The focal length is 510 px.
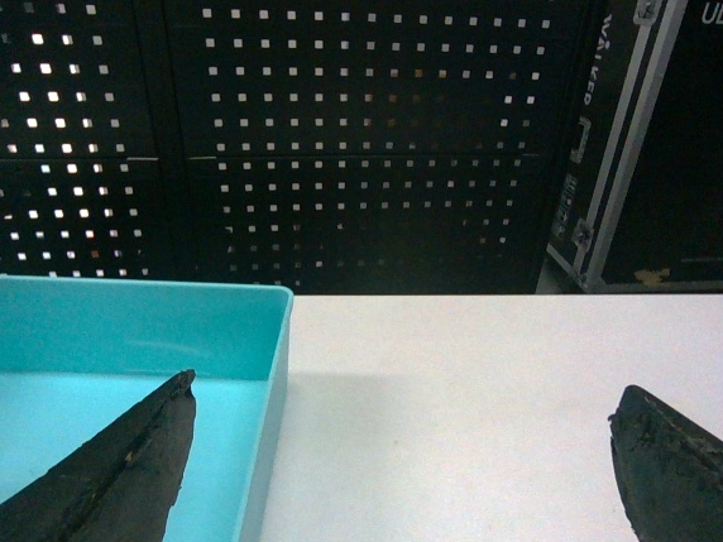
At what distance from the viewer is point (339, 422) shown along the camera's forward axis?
430 mm

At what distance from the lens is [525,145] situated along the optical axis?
83.1 centimetres

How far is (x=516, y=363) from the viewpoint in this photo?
50.9 cm

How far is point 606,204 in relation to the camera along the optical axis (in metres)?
1.430

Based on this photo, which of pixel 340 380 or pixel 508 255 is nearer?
pixel 340 380

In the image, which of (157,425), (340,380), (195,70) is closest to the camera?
(157,425)

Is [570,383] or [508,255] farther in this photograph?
[508,255]

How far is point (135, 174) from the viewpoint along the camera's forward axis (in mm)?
767

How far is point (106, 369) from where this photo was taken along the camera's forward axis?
1.477ft

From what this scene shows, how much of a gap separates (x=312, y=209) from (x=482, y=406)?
18.91 inches

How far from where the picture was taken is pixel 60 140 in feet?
2.386

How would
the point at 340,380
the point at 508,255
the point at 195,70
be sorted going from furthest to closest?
the point at 508,255
the point at 195,70
the point at 340,380

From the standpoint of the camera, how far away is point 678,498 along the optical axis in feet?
0.257

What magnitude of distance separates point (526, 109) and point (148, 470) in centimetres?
82.9

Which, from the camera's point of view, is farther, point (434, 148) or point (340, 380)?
point (434, 148)

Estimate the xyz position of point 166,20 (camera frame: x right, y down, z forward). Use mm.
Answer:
(-258, -332, 666)

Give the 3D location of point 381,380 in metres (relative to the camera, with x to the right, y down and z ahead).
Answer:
(0.019, 0.104, 0.476)

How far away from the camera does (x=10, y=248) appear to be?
0.800m

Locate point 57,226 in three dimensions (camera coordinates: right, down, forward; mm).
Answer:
(-482, -70, 792)

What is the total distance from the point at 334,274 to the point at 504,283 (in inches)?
13.02

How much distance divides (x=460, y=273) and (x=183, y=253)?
0.494 meters

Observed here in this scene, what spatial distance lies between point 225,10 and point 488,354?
55.5cm

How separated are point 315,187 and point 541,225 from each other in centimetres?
41.4
